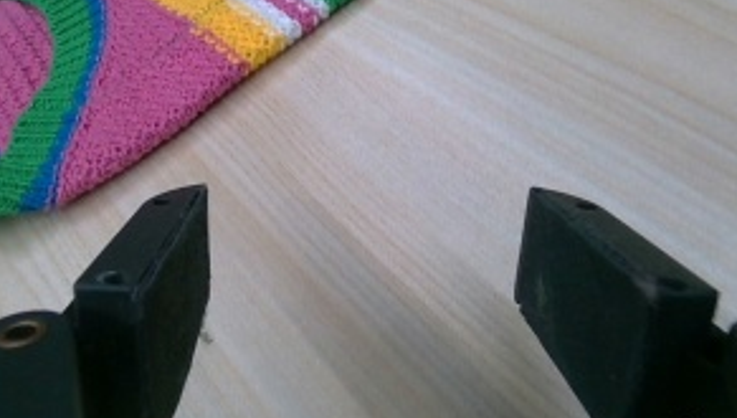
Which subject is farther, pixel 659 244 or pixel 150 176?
pixel 150 176

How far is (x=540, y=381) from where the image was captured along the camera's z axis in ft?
0.386

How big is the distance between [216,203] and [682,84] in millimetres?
120

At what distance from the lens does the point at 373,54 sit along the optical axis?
0.159 meters

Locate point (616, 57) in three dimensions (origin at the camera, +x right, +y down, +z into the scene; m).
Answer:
(0.062, -0.039, 0.145)

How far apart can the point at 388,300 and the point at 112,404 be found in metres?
0.073

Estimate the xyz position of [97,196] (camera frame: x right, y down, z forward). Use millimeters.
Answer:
(-81, -4, 157)

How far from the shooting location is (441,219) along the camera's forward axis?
13.5 cm

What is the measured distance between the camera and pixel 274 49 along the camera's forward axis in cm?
16.0

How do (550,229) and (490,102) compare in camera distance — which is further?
(490,102)

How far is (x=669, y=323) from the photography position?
69 millimetres

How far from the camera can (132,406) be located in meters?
0.067

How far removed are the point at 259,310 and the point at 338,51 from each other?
79 mm

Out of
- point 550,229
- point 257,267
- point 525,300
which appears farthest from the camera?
point 257,267

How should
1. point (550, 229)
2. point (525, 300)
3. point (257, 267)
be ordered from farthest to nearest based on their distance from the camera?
point (257, 267) > point (525, 300) > point (550, 229)

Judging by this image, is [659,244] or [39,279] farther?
[39,279]

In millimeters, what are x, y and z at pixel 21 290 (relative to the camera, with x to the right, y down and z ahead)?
(-100, 23, 149)

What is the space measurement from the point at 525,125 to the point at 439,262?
41 millimetres

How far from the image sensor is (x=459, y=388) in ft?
0.393

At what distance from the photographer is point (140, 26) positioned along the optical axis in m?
0.171

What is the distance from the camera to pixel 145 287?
2.57 inches

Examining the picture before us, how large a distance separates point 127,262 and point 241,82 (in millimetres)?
105

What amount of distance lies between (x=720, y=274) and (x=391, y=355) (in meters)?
0.069
